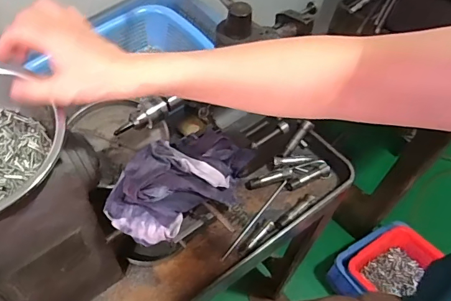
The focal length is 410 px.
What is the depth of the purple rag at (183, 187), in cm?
48.1
